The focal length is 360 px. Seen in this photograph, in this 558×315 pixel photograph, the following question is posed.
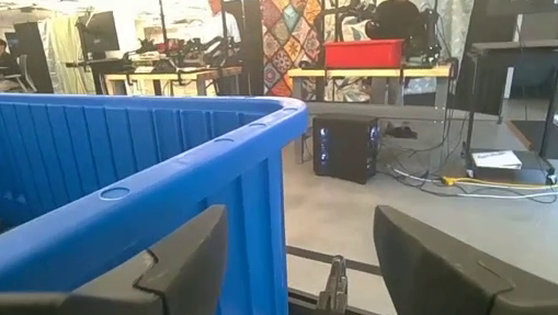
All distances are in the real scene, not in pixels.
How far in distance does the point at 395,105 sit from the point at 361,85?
40.7 cm

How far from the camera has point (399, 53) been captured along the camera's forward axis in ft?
8.808

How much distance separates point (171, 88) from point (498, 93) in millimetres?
3658

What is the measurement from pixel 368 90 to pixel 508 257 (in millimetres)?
1686

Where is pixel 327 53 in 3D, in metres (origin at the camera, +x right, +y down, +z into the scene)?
(0.386, -0.837, 2.875)

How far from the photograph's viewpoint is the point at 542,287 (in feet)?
0.189

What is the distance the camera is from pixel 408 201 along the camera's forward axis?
8.014 ft

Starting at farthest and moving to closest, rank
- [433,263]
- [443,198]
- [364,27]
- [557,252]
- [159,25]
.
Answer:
1. [159,25]
2. [364,27]
3. [443,198]
4. [557,252]
5. [433,263]

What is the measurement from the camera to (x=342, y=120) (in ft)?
8.863

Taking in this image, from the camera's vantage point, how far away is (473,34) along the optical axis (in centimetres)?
265.1

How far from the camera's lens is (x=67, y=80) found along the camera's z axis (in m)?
3.993

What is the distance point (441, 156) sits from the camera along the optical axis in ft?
8.993

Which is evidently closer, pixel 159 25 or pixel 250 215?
pixel 250 215

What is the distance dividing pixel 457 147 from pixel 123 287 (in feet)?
11.346

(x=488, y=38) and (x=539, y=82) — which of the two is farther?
(x=539, y=82)

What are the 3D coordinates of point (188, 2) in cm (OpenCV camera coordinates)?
(-96.9, -164.2, 375.1)

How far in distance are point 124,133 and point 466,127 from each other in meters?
3.154

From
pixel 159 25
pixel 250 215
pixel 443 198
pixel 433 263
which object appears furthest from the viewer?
pixel 159 25

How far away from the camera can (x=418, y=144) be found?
289.7 centimetres

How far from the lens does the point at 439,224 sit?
6.972 feet

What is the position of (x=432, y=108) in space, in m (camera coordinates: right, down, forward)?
(1.133, -0.363, 2.642)

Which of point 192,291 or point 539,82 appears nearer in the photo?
point 192,291

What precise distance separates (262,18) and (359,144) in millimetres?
2074
